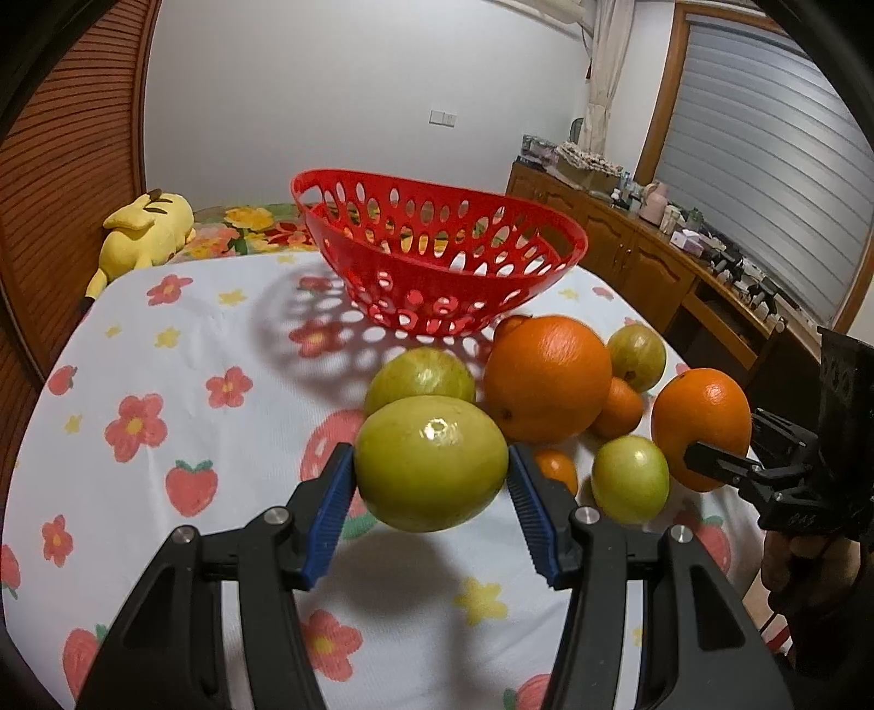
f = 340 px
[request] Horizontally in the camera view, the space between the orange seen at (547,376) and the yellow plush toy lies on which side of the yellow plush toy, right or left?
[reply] Right.
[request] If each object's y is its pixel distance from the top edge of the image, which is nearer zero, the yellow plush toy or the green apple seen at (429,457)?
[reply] The yellow plush toy.
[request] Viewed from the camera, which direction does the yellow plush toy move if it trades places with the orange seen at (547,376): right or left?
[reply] Right.
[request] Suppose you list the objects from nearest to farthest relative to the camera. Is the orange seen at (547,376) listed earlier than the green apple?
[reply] No.
